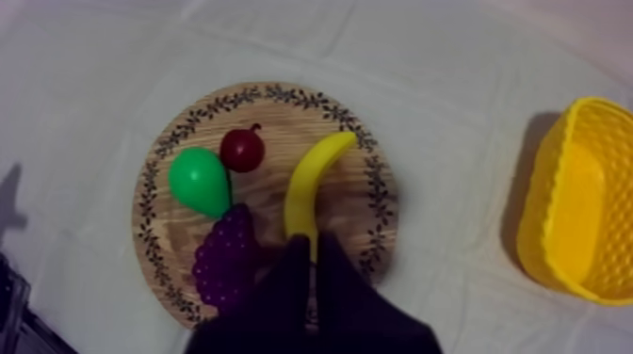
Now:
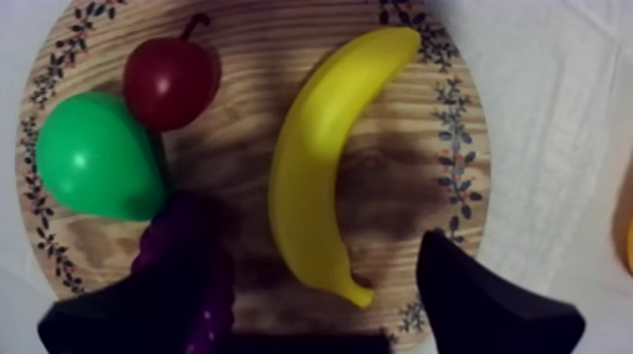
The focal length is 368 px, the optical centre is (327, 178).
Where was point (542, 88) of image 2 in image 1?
[430, 160]
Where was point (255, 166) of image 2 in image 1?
[277, 197]
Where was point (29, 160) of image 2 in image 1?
[147, 184]
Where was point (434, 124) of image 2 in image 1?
[365, 177]
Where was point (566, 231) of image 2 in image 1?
[460, 242]
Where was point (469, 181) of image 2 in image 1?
[385, 205]
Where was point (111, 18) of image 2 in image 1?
[210, 119]
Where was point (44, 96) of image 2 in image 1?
[165, 152]
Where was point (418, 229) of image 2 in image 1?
[359, 231]
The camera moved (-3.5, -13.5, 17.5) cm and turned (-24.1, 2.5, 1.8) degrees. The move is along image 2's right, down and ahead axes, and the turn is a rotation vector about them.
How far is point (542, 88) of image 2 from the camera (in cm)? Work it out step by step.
In image 1: (430, 160)
Lens distortion: too large to triangulate
Depth by eye ≈ 19.3 cm
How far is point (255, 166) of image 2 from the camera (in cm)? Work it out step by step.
In image 1: (277, 197)
Lens distortion: small
Corrected for the turn = (277, 197) rotated by (24.1, -2.5, -1.8) degrees = (254, 37)
Shift in y = 37 − 166 = -129 px
Pixels from centre = 37 − 178 = -141 px
Depth = (focal length × move down − pixels from centre × move ahead) ÷ shift = (368 × (-13.5) − (-141) × 17.5) ÷ (-129) = (-4968 − (-2467.5)) ÷ (-129) = -2500.5 ÷ (-129) = 19.4 cm
